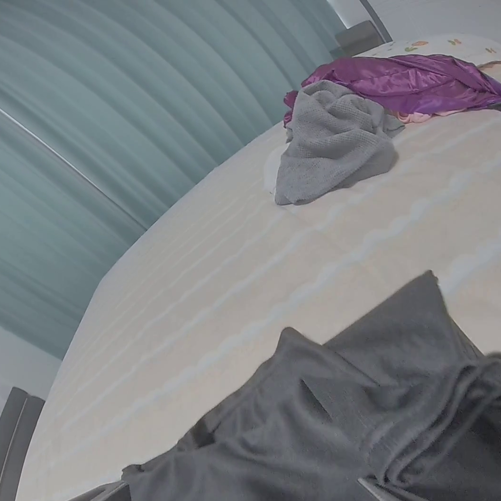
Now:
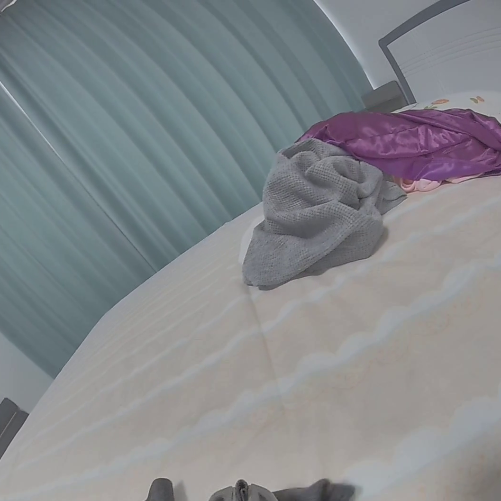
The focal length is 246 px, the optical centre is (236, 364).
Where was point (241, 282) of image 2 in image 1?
[274, 203]
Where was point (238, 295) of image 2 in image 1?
[277, 212]
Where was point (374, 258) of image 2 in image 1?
[393, 171]
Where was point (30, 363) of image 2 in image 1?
[31, 348]
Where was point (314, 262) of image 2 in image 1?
[346, 177]
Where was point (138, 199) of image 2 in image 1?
[118, 159]
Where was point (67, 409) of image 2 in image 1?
[107, 356]
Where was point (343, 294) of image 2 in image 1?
[378, 195]
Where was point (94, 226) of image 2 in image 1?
[75, 195]
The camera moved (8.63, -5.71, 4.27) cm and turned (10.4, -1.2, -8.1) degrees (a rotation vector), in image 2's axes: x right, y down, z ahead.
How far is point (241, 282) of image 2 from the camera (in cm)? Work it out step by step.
Match in image 1: (274, 203)
Lens distortion: too large to triangulate
Depth ≈ 32.8 cm
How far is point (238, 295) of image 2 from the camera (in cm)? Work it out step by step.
Match in image 1: (277, 212)
Lens distortion: too large to triangulate
Depth ≈ 30.1 cm
